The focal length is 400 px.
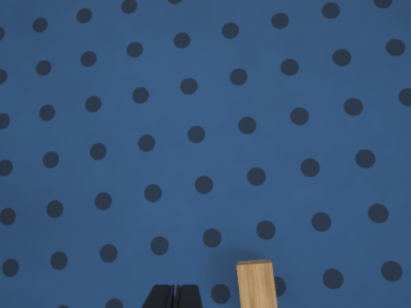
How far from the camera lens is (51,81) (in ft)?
0.923

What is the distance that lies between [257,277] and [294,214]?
0.049m

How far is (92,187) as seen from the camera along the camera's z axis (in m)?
0.265

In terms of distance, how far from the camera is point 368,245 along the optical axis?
0.241 metres

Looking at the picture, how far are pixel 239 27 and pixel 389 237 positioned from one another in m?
0.166

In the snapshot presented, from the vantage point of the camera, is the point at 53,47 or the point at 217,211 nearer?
the point at 217,211

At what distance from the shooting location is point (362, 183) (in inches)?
9.73

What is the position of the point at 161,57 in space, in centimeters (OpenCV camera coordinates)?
(-3.1, -6.7, 27.6)

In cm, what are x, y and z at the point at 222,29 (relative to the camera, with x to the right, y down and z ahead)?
(1.1, -8.6, 27.4)

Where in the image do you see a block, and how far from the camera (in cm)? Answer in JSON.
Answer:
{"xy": [256, 284], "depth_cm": 22.2}

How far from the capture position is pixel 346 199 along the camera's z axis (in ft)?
0.809

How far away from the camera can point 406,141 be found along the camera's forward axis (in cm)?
24.9

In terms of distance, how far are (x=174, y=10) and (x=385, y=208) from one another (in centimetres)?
19.3

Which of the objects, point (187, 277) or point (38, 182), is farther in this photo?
point (38, 182)

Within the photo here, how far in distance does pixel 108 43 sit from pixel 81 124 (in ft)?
0.201

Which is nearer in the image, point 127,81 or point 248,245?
point 248,245

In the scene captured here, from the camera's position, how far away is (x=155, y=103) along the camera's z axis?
27.0 centimetres

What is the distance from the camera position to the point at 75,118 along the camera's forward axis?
27.5 cm
